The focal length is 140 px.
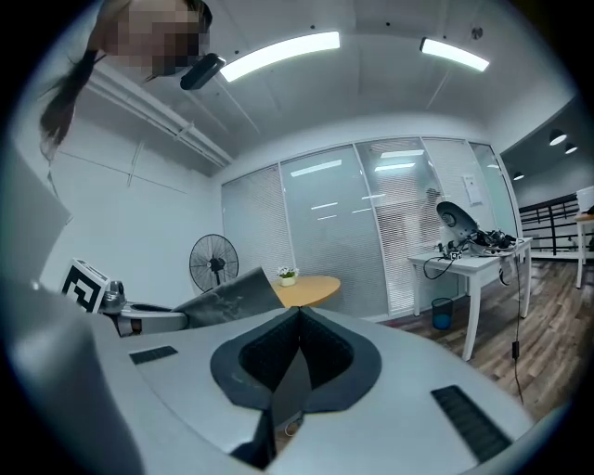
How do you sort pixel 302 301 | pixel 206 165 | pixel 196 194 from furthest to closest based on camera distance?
pixel 206 165, pixel 196 194, pixel 302 301

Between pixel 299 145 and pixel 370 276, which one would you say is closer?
pixel 370 276

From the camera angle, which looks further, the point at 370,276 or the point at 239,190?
the point at 239,190

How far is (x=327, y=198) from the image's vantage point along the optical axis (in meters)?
1.728

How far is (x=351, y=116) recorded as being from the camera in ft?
5.612

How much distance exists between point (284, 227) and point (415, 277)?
1758 millimetres

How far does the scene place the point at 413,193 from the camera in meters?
1.461

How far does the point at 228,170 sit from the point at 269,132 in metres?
0.956

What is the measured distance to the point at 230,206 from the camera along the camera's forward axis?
81.72 inches

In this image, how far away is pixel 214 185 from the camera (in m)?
2.181

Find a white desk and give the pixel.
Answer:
[473,263]

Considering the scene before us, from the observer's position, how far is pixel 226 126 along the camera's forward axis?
76.71 inches

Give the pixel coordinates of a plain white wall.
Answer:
(139, 242)

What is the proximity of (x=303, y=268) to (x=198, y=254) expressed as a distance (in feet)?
4.494

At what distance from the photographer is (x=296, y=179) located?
1840 millimetres

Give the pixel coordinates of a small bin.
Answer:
(442, 313)

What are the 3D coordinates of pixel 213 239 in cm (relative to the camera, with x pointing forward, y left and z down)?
(171.1, 116.1, 2.6)

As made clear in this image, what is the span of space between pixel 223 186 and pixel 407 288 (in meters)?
3.129

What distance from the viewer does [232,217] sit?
80.93 inches

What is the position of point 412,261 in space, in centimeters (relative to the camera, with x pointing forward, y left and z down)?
(134.3, -129.5, 26.8)
